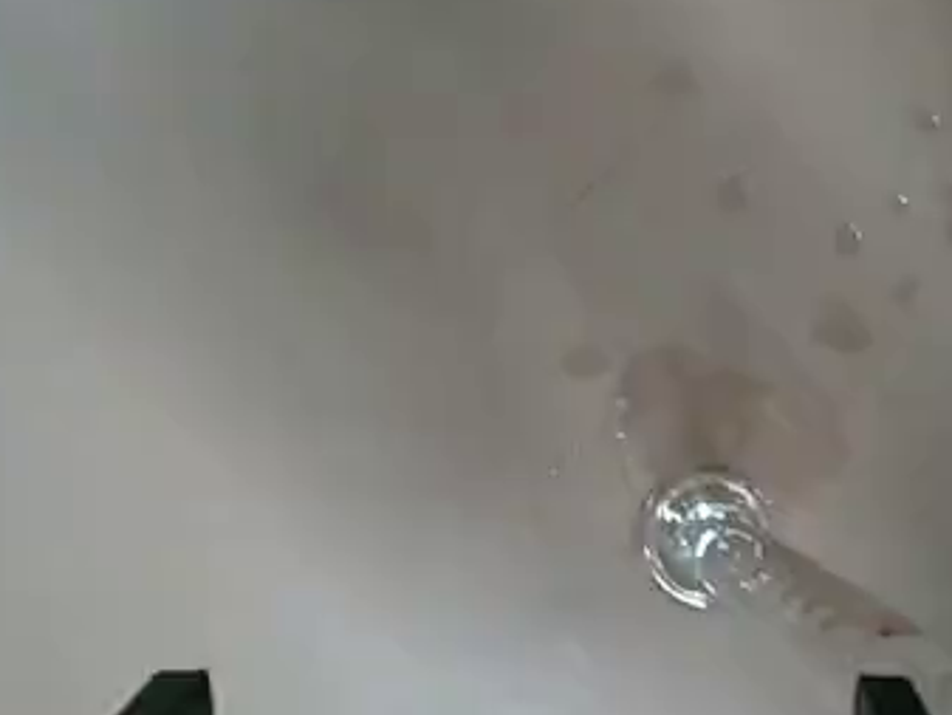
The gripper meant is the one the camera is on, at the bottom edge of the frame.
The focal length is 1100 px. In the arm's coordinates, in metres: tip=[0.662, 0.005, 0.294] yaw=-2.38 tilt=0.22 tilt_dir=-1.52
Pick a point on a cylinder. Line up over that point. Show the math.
Cylinder: at (707, 535)
Where the gripper would land: (484, 490)
Gap right in the image ~ 0.093 m
Gap up in the image ~ -0.020 m
Image right, in the arm's axes = (cos(yaw), sin(yaw)) = (cos(-2.38), sin(-2.38)) = (-0.724, -0.690)
Image up, in the arm's axes = (-sin(yaw), cos(yaw)) = (0.690, -0.724)
Move = gap right * image right + gap up * image up = 0.093 * (-0.724, -0.690) + (-0.020) * (0.690, -0.724) = (-0.081, -0.050) m
Goal = tip + move = (0.662, 0.005) + (-0.081, -0.050) = (0.581, -0.045) m
Length of the move = sqrt((-0.081)**2 + (-0.050)**2) = 0.095 m
Already lined up (within 0.02 m)? 0.095 >= 0.02, so no
